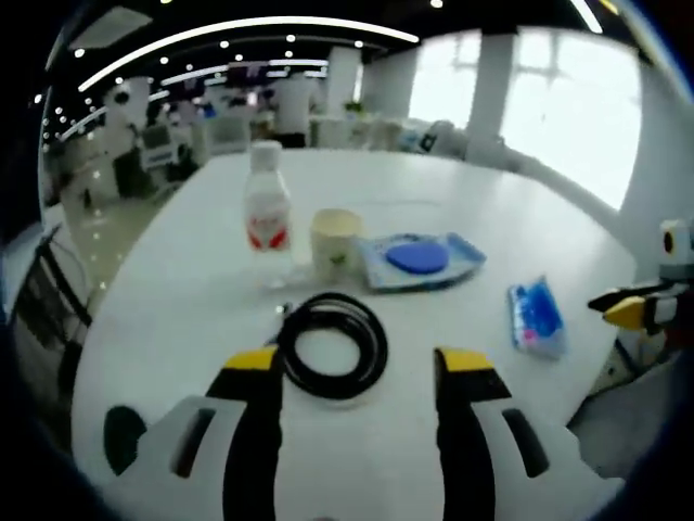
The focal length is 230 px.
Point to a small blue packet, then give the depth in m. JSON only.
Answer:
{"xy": [536, 316], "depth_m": 0.251}

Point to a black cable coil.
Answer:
(333,345)

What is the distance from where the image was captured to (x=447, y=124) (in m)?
2.29

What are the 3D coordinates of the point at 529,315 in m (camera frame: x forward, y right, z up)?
(0.260, 0.257, -0.089)

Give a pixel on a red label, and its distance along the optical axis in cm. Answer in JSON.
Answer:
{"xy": [267, 206], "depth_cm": 21.9}

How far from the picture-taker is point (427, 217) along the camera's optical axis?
498 millimetres

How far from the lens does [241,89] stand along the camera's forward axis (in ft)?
6.93

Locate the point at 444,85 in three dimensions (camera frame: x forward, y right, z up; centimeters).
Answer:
(283.7, 146.1, 279.5)

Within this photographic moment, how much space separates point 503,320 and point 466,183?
69.9 centimetres

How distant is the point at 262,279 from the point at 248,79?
3.14m

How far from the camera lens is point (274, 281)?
0.29m

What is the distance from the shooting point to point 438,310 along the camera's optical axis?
280 millimetres

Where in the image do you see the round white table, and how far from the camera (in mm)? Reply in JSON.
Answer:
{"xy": [195, 293], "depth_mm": 251}

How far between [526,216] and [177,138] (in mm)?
3202

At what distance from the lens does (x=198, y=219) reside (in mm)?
399

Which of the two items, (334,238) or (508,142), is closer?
(334,238)

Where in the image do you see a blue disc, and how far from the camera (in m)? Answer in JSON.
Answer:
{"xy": [421, 261], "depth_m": 0.341}

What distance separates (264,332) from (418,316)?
182mm

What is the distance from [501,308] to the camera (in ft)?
0.94

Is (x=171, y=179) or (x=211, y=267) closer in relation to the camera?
(x=211, y=267)

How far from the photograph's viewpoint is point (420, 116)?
3.61 m

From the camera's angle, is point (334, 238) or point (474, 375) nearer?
point (474, 375)

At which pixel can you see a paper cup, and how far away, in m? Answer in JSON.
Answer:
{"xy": [335, 239], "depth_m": 0.256}
